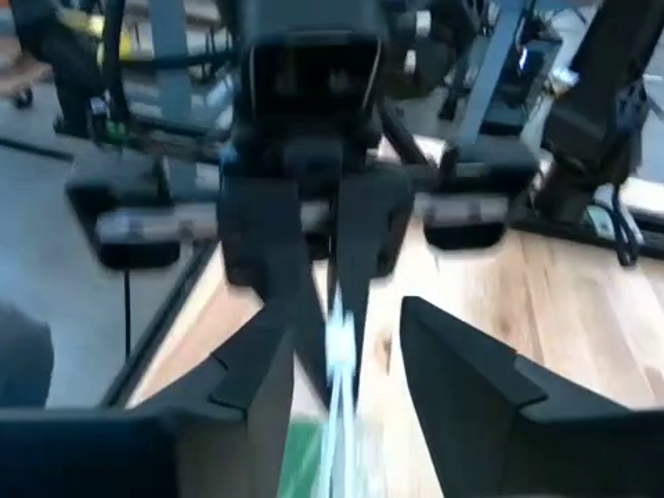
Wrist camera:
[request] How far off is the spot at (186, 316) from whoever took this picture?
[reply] 38.6 centimeters
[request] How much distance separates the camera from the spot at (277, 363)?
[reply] 8.0 centimeters
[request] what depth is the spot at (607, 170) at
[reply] 46.6 centimeters
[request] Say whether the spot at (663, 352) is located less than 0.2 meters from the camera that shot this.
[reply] no
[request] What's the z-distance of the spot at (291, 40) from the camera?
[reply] 15.1 centimeters
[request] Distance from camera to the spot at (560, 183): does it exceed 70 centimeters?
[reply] no
